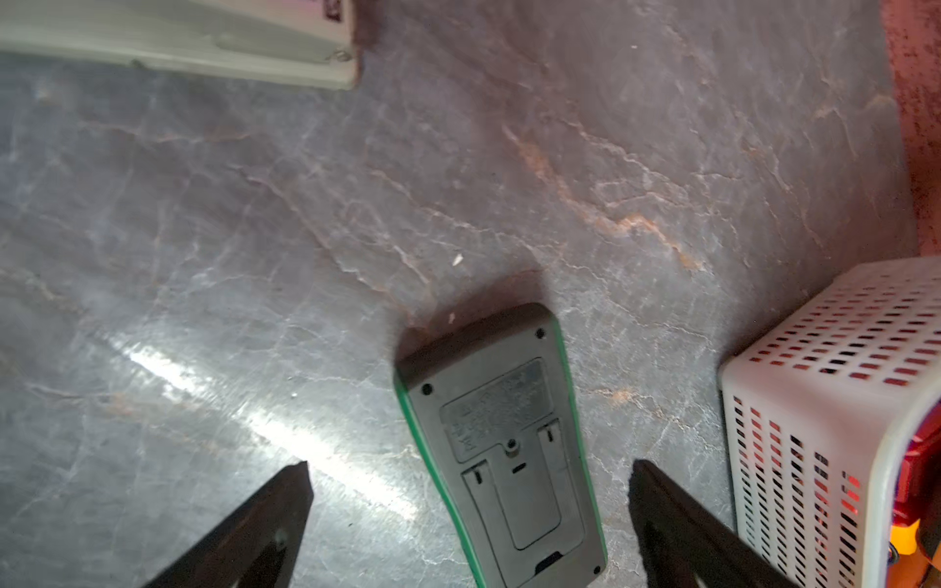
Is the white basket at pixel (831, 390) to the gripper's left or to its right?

Right

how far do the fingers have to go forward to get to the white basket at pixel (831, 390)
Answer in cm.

8.7 cm

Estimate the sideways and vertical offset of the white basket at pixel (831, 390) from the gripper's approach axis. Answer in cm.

21.6 cm right / 4.9 cm down

